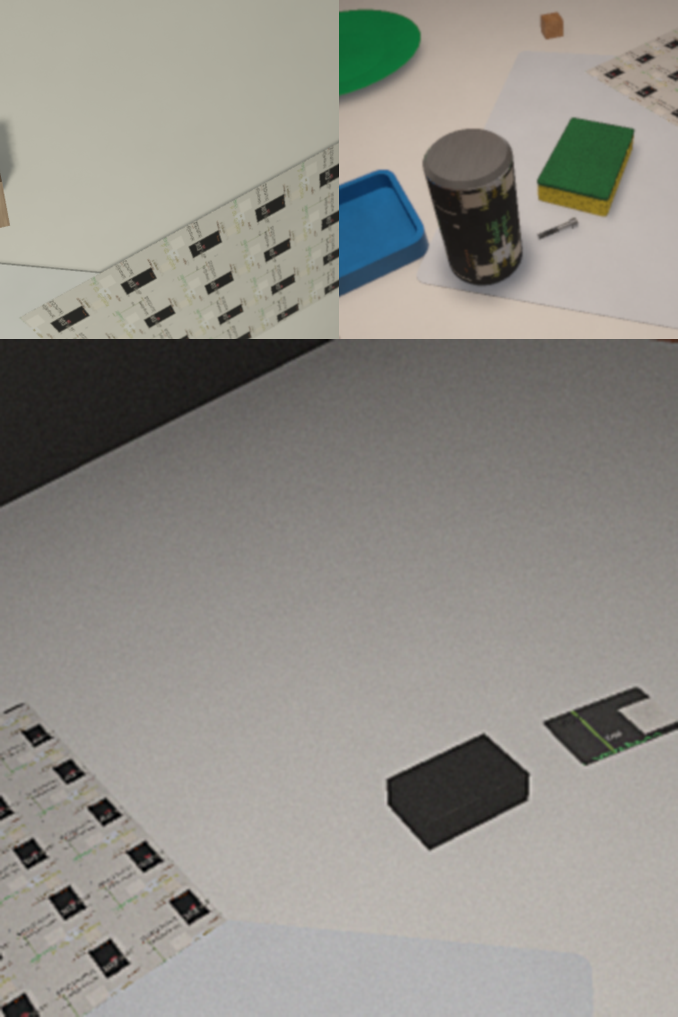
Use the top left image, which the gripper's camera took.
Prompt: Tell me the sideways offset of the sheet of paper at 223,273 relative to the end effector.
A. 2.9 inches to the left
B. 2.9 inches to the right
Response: B

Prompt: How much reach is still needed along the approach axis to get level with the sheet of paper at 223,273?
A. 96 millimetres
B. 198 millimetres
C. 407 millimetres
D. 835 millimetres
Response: B

